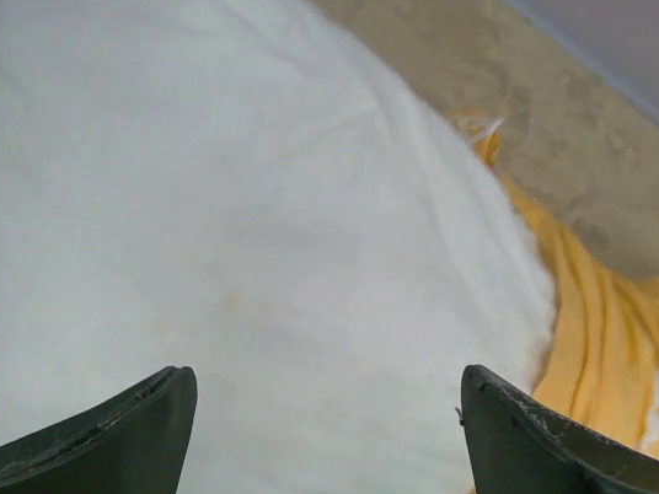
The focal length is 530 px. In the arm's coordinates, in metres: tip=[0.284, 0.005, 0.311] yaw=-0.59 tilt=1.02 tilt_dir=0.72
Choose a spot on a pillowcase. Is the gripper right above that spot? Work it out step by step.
Pillowcase: at (625, 320)
Where the gripper would land: (255, 371)
Error right in the picture ≈ 0.245 m
Error up in the picture ≈ 0.031 m
Picture right, in the arm's axes = (cos(yaw), sin(yaw)) = (cos(-0.59), sin(-0.59)) = (0.831, -0.556)
Picture up, in the arm's axes = (-sin(yaw), cos(yaw)) = (0.556, 0.831)
Move = error right × picture right + error up × picture up = 0.245 × (0.831, -0.556) + 0.031 × (0.556, 0.831) = (0.221, -0.110) m
New position = tip + move = (0.284, 0.005) + (0.221, -0.110) = (0.505, -0.105) m
Length of the move = √(0.221² + (-0.110)²) = 0.247 m
Lined up (within 0.02 m)? 0.247 ≥ 0.02, so no
